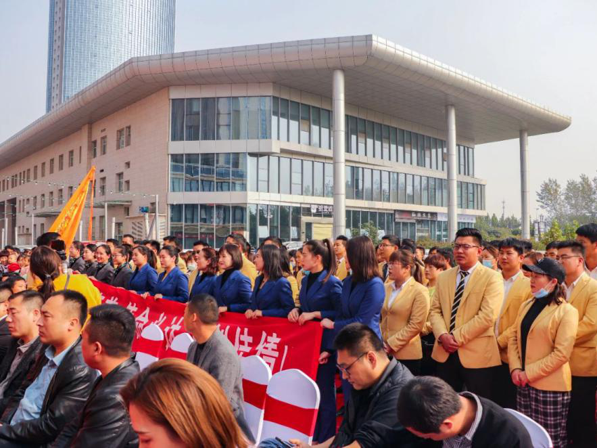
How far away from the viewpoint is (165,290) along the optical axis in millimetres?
6862

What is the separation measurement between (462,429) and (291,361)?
280 cm

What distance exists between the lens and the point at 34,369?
368 cm

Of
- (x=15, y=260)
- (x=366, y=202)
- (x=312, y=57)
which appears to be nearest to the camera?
(x=15, y=260)

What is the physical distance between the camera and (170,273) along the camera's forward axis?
6.94 metres

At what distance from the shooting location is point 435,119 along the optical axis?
34751mm

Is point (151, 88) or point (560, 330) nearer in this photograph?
point (560, 330)

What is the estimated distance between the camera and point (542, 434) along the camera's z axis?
7.01 ft

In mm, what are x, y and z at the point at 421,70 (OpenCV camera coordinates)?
(6324, -7868, 25205)

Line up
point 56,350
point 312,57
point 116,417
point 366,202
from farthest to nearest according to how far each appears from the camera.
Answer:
point 366,202
point 312,57
point 56,350
point 116,417

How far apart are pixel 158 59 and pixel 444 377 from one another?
24.6m

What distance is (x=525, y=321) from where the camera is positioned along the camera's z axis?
3.98 metres

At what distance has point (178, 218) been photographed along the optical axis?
27.4 meters

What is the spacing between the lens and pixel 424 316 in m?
4.80

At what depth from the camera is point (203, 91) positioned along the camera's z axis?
89.0ft

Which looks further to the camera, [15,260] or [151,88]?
[151,88]

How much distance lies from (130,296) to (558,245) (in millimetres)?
5636

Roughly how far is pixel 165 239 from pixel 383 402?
28.8 ft

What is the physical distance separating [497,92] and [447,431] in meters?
31.2

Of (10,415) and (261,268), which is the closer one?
(10,415)

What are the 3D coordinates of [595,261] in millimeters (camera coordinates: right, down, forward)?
(2935, 371, 4835)

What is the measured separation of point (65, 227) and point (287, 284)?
6548 millimetres

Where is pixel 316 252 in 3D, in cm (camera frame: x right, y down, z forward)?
(18, 28, 480)
